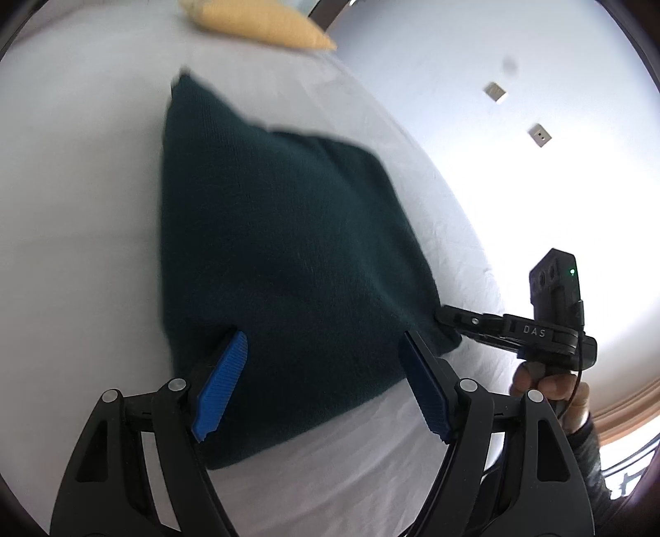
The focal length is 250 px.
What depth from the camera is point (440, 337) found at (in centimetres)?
28.0

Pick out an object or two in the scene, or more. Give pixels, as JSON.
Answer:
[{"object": "dark green knit garment", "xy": [280, 256]}, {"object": "white bed sheet", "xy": [82, 206]}]
